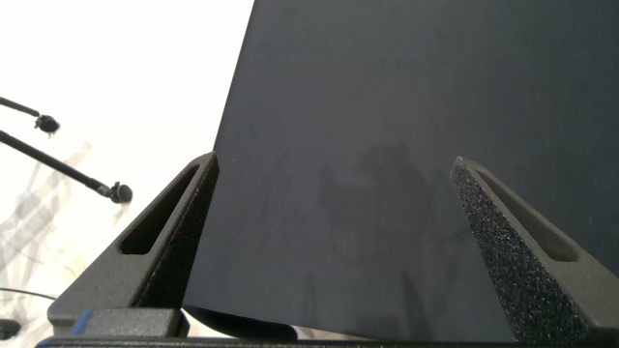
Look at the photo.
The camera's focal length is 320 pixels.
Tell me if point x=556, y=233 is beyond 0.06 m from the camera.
yep
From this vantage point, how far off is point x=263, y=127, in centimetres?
That's 43.7 cm.
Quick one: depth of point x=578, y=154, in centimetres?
Close to 33.3 cm.
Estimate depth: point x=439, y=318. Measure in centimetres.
It's 30.9 cm away.
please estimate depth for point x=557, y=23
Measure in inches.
Its depth is about 15.5 in.
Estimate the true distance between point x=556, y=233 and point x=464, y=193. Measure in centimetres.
It's about 3.4 cm.
